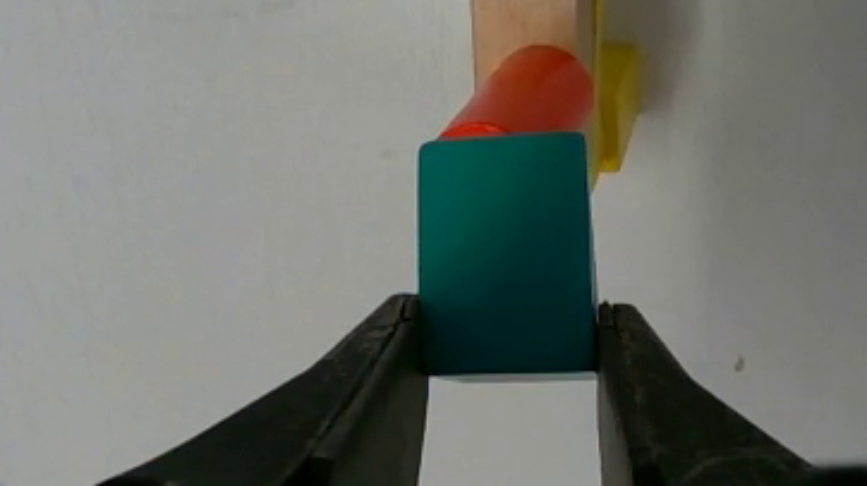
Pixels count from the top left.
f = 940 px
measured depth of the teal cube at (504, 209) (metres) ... 0.141
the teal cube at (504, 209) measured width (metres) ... 0.026
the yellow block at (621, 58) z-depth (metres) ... 0.297
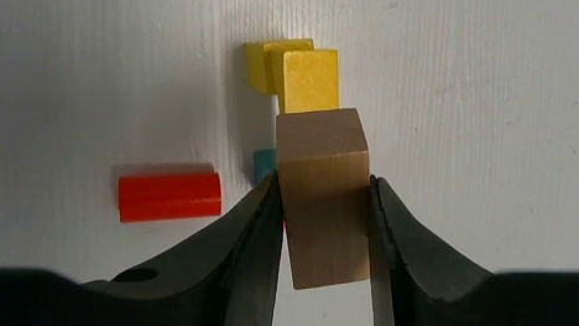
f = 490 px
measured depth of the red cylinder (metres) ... 0.251
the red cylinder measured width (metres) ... 0.023
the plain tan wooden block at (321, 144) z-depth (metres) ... 0.131
